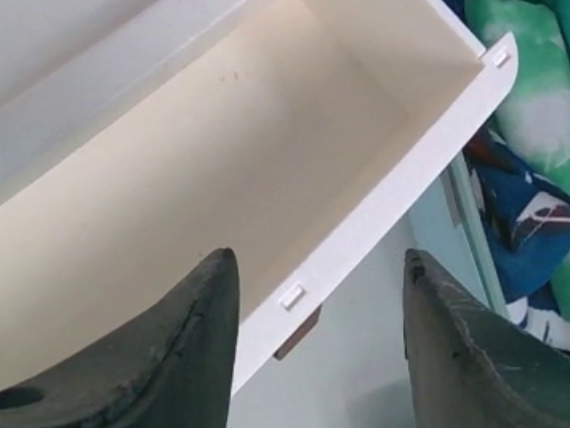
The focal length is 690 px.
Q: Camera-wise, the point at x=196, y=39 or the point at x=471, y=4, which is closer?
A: the point at x=196, y=39
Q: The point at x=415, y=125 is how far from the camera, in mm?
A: ~281 millimetres
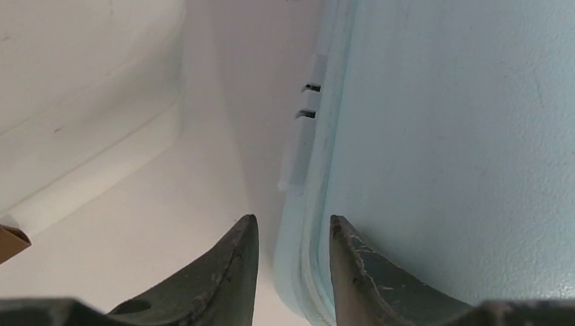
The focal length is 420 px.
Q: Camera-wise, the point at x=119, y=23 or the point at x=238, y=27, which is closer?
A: the point at x=119, y=23
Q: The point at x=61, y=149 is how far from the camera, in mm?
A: ~187 millimetres
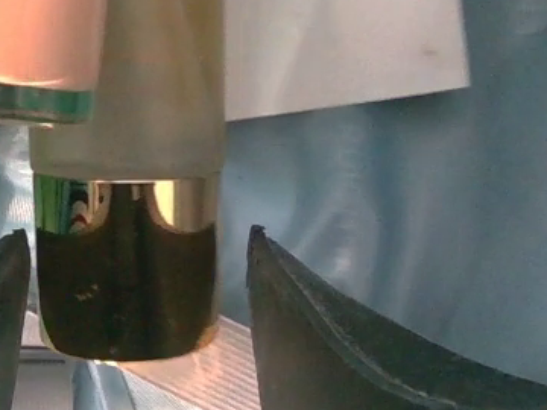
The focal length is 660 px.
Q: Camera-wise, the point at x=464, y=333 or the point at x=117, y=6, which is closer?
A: the point at x=117, y=6
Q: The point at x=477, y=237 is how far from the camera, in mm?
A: ~154 millimetres
